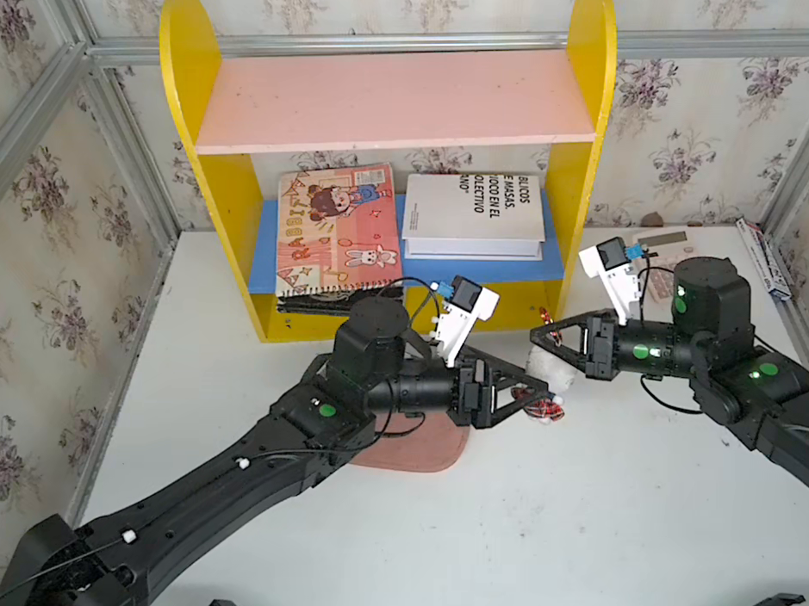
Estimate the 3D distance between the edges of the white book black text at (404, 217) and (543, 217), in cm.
21.9
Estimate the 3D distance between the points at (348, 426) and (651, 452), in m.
0.545
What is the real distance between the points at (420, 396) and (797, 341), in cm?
77.7
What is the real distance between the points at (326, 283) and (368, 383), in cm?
38.7
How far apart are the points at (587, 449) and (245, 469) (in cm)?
56.8
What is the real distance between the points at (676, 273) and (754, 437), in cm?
16.3
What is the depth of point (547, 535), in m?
0.860
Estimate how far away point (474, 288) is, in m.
0.651
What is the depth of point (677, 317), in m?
0.617
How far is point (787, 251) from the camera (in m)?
1.249
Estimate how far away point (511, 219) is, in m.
0.993
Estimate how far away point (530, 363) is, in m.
0.710
